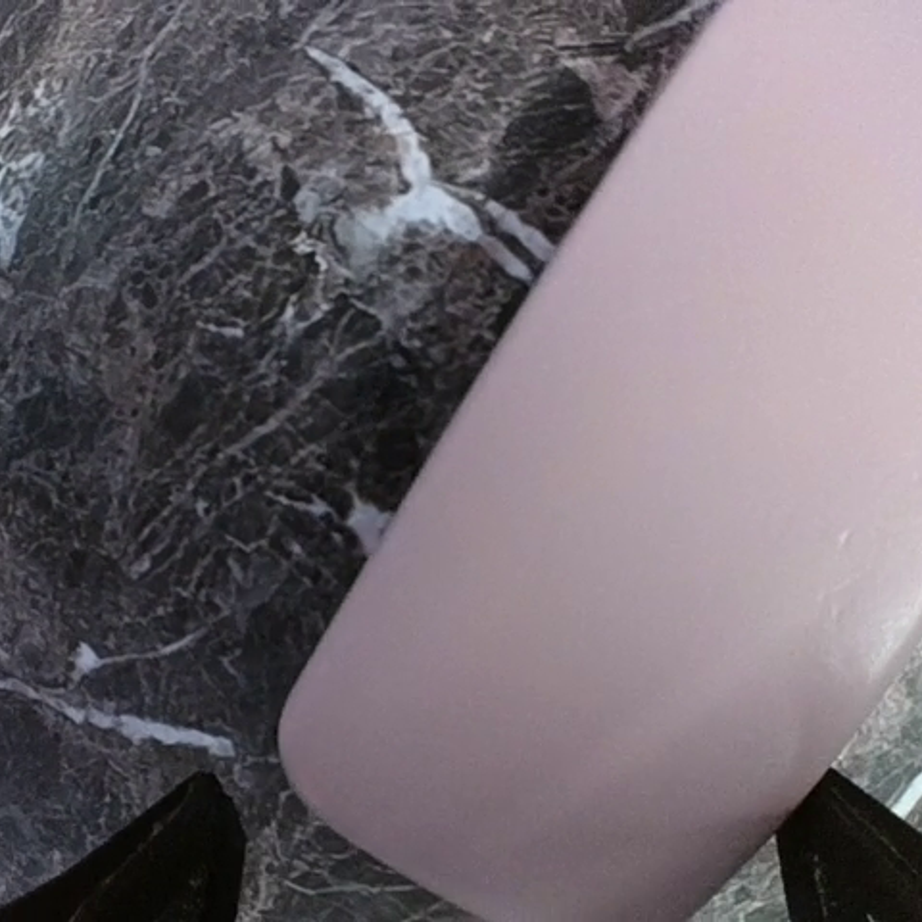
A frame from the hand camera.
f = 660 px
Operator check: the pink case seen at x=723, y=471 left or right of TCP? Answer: Right.
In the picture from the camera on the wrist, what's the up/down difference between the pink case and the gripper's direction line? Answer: 0.056 meters up.
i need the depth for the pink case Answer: 0.073 meters.
